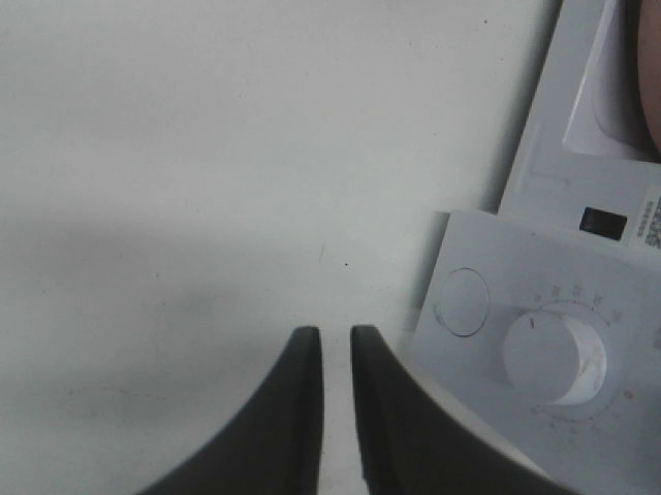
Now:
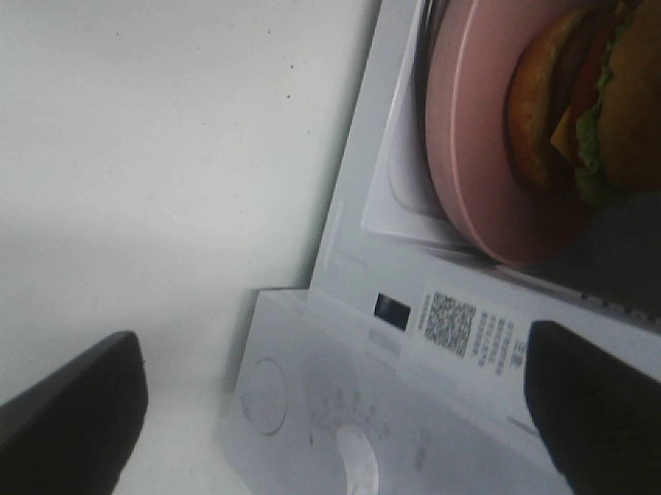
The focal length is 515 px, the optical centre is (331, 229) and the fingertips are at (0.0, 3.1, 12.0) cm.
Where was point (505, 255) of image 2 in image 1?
out of view
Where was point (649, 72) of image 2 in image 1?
out of view
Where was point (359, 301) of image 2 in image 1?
[562, 217]
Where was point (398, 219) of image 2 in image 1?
[601, 143]
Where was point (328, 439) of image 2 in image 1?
[554, 321]
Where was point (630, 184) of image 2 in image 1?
out of view
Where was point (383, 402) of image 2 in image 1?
[612, 291]
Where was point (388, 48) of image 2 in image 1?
out of view
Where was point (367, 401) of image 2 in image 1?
[590, 292]
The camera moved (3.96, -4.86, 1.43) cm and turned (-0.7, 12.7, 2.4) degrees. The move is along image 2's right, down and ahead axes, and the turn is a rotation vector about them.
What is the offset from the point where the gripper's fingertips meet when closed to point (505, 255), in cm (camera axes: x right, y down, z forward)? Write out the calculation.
In image 1: out of view, so can't triangulate
Depth: about 31.0 cm
Right of the camera = (x - centre x) * depth / focal length = (505 - 331) * 31.0 / 515 = 10.5 cm
Down from the camera = (y - centre y) * depth / focal length = (255 - 229) * 31.0 / 515 = 1.6 cm
From the fingertips = (right, down, depth) - fingertips = (10.5, 1.6, 31.0) - (0.0, 3.1, 12.0) = (10.5, -1.5, 19.0) cm
Would the fingertips close on that exact spot? no
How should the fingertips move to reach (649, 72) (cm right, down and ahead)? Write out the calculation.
In image 1: out of view, so can't triangulate
Depth: about 25.1 cm
Right of the camera: about 15.3 cm
Down from the camera: about -7.6 cm
From the fingertips = (right, down, depth) - fingertips = (15.3, -7.6, 25.1) - (0.0, 3.1, 12.0) = (15.3, -10.7, 13.1) cm
Would the fingertips close on that exact spot? no
